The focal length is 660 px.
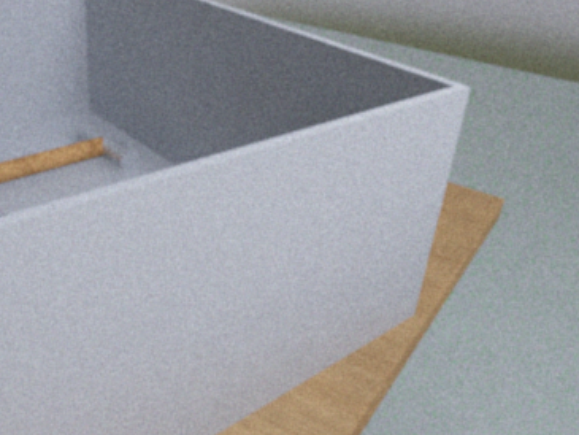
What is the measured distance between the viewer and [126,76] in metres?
0.859

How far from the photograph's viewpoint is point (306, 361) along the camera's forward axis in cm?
52.0

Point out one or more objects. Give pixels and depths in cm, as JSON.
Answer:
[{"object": "hammer", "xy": [43, 161], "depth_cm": 76.1}]

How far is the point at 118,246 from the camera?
0.330 metres

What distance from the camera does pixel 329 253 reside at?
475mm

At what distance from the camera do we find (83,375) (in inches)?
13.88

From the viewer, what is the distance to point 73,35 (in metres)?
0.891

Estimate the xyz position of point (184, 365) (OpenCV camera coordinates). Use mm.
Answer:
(-67, 93, 413)

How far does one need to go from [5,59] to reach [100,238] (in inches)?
24.79

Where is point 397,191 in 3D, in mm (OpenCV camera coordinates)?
(80, -20, 505)

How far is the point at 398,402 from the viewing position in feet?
6.071

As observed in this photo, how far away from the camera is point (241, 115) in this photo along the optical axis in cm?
70.7
